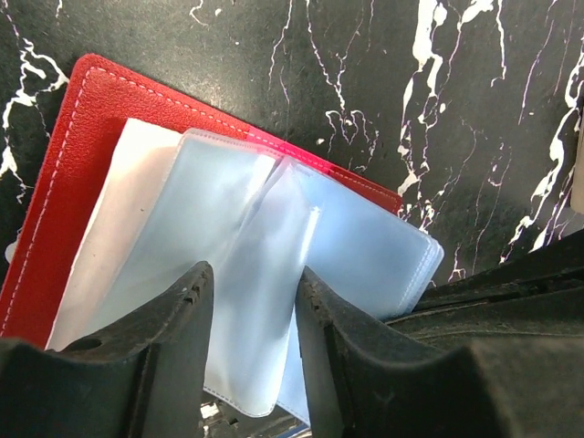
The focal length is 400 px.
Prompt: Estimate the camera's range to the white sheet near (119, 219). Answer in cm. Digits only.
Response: 12.7

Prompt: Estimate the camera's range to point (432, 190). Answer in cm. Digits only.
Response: 22.6

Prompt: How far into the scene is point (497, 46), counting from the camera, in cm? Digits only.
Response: 20.1

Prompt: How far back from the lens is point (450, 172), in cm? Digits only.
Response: 22.7

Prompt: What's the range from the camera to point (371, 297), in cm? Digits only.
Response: 13.4

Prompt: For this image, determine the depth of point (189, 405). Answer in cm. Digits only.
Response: 9.5

